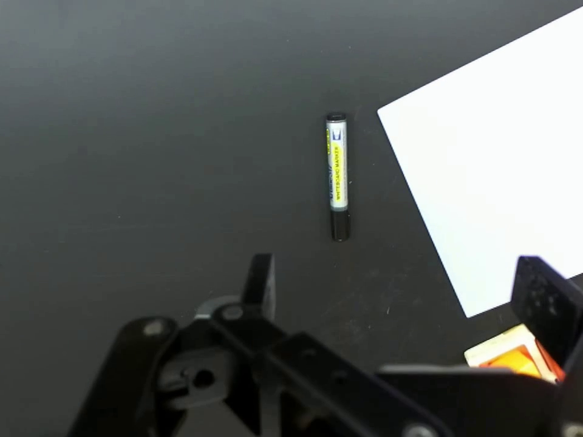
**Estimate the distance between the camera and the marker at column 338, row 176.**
Looks like 421 millimetres.

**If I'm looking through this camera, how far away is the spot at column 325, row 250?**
The depth is 472 millimetres.

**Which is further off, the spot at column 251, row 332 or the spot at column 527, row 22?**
The spot at column 527, row 22, by depth.

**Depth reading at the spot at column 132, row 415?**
Approximately 83 millimetres.

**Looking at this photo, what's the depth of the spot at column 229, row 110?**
The camera is 420 millimetres from the spot at column 229, row 110.

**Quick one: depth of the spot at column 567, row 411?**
It's roughly 72 millimetres from the lens.

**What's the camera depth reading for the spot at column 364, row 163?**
434 millimetres.

